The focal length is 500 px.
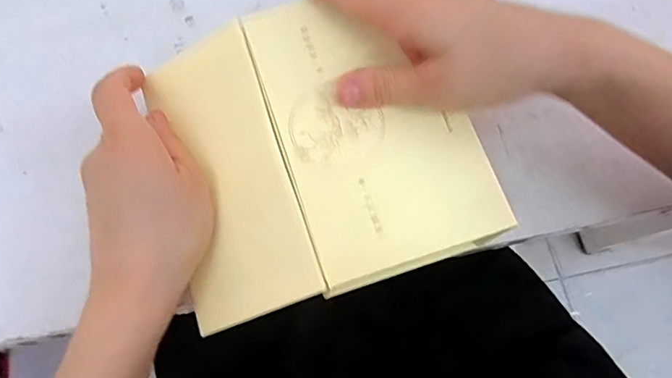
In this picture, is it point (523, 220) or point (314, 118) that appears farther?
point (523, 220)

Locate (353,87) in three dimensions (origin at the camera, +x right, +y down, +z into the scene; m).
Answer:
(0.009, -0.052, 0.258)

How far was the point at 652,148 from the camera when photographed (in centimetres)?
26.2

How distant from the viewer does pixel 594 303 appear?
1.08 m

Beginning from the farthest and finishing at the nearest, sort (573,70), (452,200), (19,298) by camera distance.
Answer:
(19,298) → (452,200) → (573,70)

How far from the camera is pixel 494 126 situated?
33.1 centimetres

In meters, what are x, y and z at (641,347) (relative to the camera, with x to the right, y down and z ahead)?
(0.615, 0.319, 1.049)

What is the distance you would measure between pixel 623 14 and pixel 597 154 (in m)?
0.11

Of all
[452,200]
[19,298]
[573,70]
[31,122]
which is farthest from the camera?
[31,122]

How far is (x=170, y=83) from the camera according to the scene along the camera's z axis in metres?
0.29

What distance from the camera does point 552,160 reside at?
327mm

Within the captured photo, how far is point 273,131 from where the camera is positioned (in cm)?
26.3

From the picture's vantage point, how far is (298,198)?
0.25 meters

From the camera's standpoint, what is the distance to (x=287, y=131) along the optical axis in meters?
0.26

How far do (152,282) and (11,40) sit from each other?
0.758ft

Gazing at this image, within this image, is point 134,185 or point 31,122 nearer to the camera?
point 134,185

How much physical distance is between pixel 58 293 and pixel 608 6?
41.0 centimetres

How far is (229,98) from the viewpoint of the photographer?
273 millimetres

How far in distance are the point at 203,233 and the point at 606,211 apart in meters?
0.25

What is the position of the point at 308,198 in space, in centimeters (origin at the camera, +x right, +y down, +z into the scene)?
(-1.4, 0.5, 25.4)

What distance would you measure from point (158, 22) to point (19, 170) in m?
0.13

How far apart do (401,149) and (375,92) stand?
0.03m

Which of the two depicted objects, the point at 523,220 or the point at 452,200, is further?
the point at 523,220
